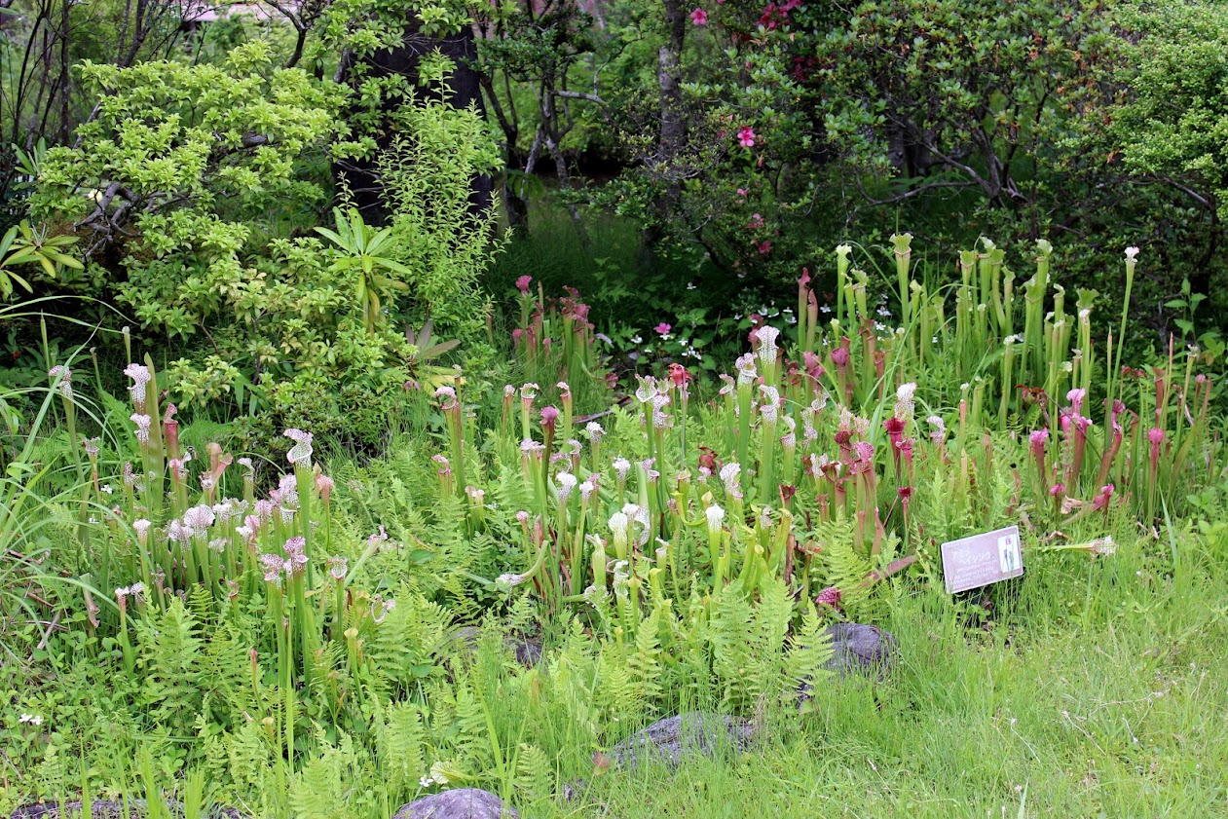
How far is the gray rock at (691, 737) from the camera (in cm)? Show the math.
Edges: (611, 755), (753, 721)
Physical size ≈ 34.4 cm
Size in the image = √((753 - 611)² + (755 - 721)²) = 146 px
Focal length ≈ 1110 px
Distance = focal length × physical size / size in the image = 1110 × 34.4 / 146 = 261.5 cm
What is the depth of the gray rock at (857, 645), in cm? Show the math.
Edges: (832, 647), (896, 647)
Physical size ≈ 16.7 cm
Size in the image = 896 - 832 = 64 px
Distance = focal length × physical size / size in the image = 1110 × 16.7 / 64 = 289.6 cm
